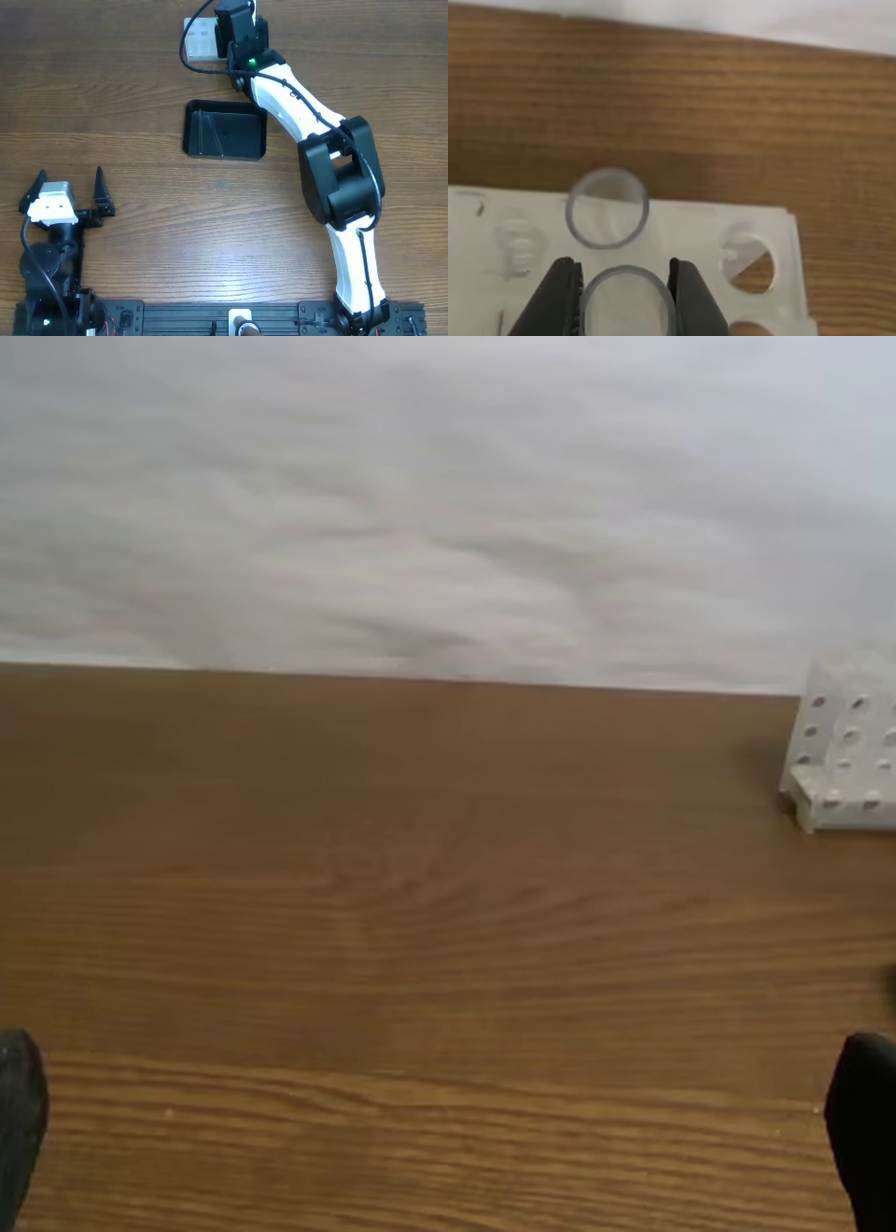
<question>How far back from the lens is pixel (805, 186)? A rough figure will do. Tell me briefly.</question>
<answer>The camera is 0.26 meters from pixel (805, 186).</answer>
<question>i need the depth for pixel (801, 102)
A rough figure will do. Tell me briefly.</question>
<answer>That's 0.29 meters.</answer>
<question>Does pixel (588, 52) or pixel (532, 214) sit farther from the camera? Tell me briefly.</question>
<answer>Farther: pixel (588, 52)</answer>
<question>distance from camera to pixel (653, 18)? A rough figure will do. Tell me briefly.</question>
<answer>Estimated at 0.29 meters.</answer>
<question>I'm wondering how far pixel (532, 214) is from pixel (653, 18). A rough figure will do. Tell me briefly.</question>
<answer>~0.19 meters</answer>
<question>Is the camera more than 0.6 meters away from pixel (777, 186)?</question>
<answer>nope</answer>
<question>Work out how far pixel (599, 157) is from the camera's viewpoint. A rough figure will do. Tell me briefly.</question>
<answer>Roughly 0.25 meters.</answer>
